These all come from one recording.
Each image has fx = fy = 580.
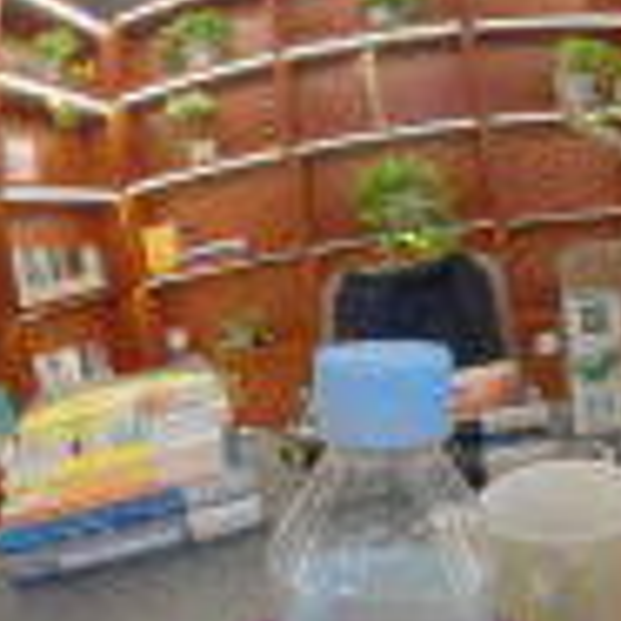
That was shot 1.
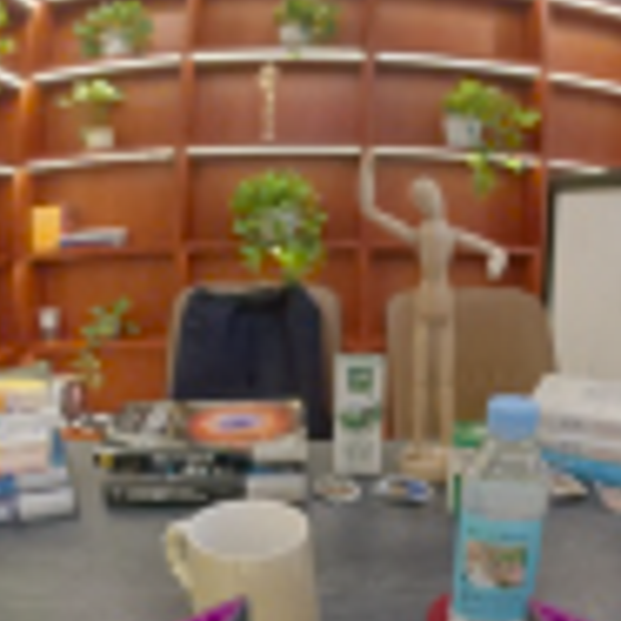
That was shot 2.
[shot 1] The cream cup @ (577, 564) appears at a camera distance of 0.19 metres.
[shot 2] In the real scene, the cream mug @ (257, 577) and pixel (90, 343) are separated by 2.56 metres, point to point.
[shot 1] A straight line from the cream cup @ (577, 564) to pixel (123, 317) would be 2.73 metres long.
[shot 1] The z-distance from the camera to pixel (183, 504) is 0.44 metres.
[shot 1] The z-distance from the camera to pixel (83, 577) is 0.39 metres.
